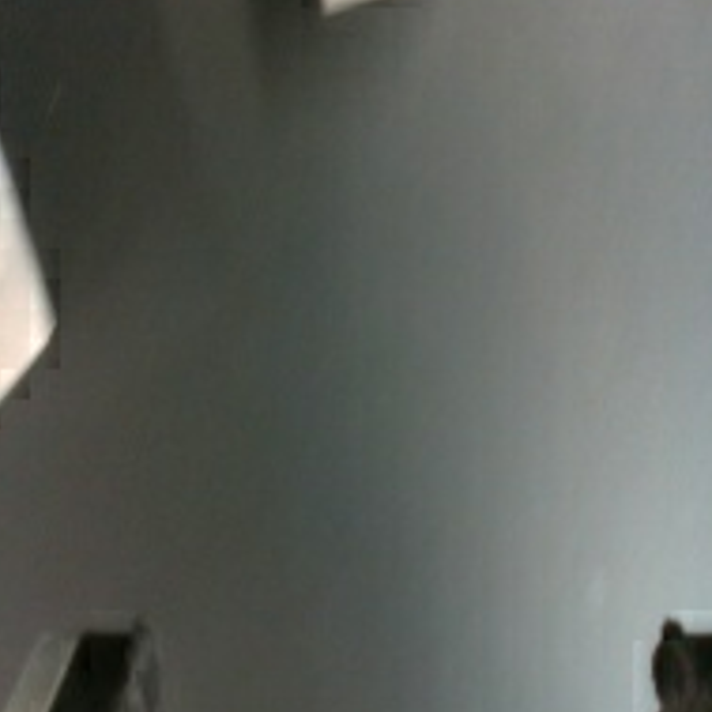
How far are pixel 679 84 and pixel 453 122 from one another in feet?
0.173

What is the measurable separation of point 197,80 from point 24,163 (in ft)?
0.125

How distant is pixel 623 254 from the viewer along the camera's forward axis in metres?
0.141

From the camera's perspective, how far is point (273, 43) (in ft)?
0.421

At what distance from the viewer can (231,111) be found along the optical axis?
0.426 ft

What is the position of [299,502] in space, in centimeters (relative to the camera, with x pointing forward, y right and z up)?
(14.5, -1.4, -2.0)

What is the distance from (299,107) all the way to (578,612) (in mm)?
101

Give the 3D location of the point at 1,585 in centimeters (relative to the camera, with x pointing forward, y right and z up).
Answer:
(14.3, -8.4, -3.1)

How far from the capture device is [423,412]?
0.144 meters

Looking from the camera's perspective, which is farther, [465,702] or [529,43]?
[465,702]

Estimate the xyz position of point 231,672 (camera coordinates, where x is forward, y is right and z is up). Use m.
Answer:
(0.150, -0.031, -0.045)

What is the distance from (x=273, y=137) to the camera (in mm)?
131

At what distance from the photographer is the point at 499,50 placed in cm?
13.2

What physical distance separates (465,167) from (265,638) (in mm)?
81

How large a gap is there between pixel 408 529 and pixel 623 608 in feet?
0.195

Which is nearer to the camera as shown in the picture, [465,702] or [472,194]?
[472,194]

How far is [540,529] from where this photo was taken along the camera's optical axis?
151mm

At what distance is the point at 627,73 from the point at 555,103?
0.055 ft

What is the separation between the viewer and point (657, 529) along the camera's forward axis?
15.3 centimetres

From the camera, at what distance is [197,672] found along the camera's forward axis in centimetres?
14.9
